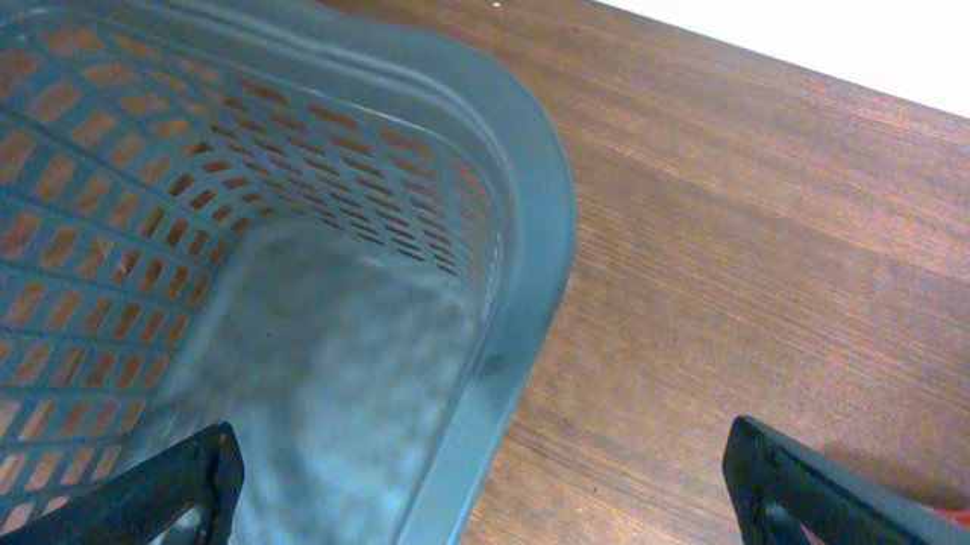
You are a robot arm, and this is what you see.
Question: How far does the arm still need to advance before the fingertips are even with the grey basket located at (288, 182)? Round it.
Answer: 26 cm

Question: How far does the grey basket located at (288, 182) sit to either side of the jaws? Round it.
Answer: Left: 14 cm

